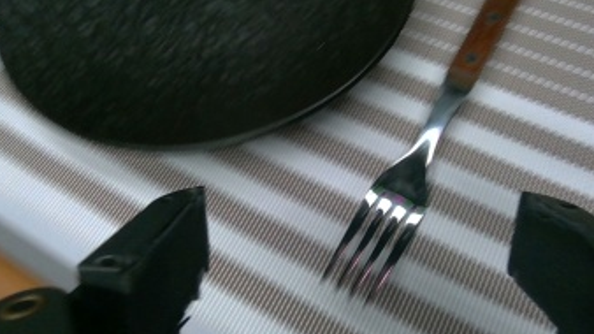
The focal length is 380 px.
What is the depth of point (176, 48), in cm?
18.7
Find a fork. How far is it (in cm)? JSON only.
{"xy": [424, 145], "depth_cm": 16.4}
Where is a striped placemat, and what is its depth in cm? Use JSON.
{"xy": [565, 127], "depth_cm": 16.3}
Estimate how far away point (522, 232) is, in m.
0.09
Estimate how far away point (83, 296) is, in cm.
6.2
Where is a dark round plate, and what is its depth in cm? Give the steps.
Position in the image: (204, 39)
Edge pixels: (0, 58), (380, 58)
Size in pixels = 380 - 0 = 380 px
Physical size ≈ 17.3 cm
Depth = focal length · physical size / size in pixels = 380 · 17.3 / 380 = 17.3 cm
